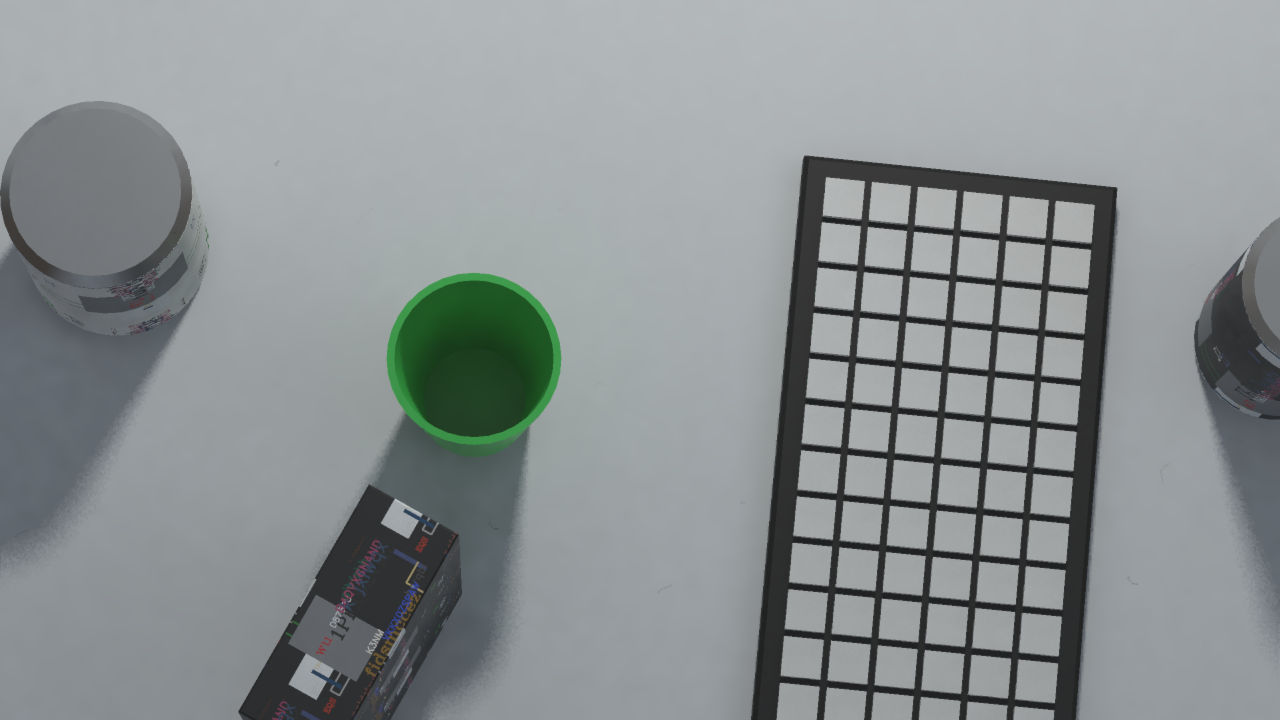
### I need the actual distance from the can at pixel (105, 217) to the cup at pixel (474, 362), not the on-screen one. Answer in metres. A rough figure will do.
About 0.2 m.

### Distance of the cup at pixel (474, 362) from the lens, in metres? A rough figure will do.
About 1.7 m.

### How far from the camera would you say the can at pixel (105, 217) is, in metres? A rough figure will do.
About 1.6 m.

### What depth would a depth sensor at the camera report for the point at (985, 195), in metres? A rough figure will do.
About 1.7 m.

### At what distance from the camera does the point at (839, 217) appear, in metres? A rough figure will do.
About 1.7 m.

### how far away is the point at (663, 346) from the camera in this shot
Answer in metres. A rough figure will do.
About 1.7 m.

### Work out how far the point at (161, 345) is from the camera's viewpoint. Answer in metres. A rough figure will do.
About 1.7 m.

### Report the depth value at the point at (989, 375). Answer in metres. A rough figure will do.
About 1.7 m.

